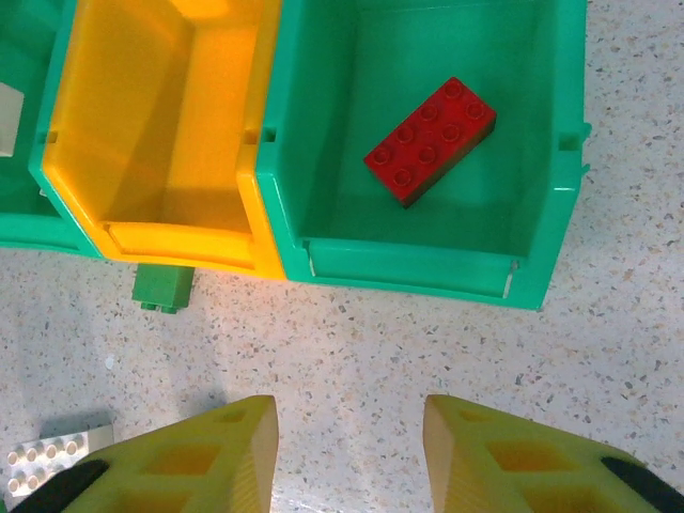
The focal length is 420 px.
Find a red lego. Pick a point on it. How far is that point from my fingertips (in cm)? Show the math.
Where the fingertips would meet: at (349, 416), depth ≈ 9.3 cm
Red lego: at (454, 120), depth ≈ 21.1 cm
Forward = object depth - fingertip depth = 21.1 - 9.3 = 11.8 cm
Right of the fingertips ≈ 5.5 cm
Down from the fingertips ≈ -10.6 cm
Distance = √(forward² + right² + down²) = √(11.8² + 5.5² + (-10.6)²) = 16.8 cm
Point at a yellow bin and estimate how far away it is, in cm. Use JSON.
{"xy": [155, 136], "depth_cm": 26.6}
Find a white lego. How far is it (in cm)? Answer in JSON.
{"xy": [36, 460], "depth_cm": 25.9}
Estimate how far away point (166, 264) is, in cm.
23.8
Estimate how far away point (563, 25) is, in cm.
14.8
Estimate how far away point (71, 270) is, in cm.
29.9
